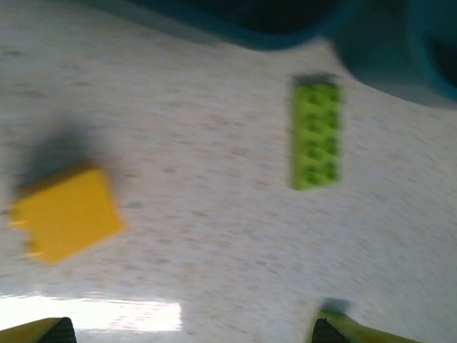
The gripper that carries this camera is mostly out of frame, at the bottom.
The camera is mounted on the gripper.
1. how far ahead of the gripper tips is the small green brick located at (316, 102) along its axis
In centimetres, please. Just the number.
14.8
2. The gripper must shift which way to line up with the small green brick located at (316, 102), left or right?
right
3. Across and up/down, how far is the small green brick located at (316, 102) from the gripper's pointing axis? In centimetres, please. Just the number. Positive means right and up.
(7.2, 3.4)
